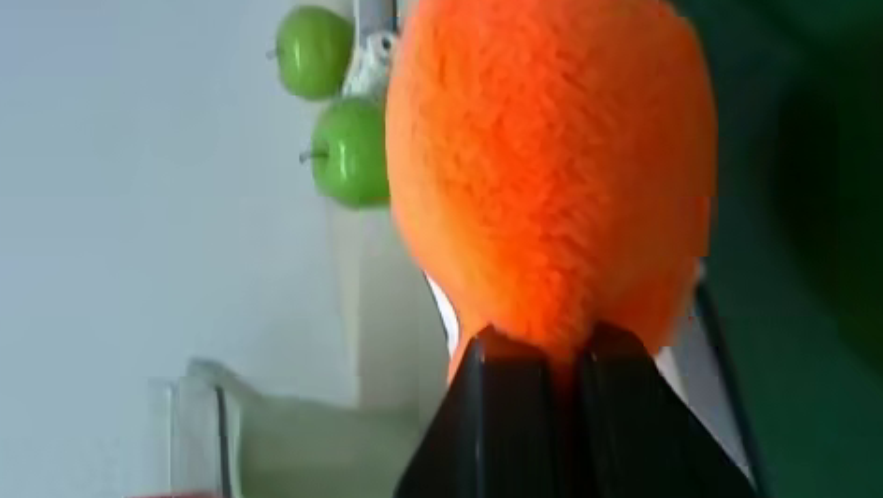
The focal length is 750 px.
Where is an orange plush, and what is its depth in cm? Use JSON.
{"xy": [554, 139], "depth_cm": 8.5}
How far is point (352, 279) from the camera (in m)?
0.64
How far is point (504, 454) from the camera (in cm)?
6.8
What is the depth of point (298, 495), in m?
0.29
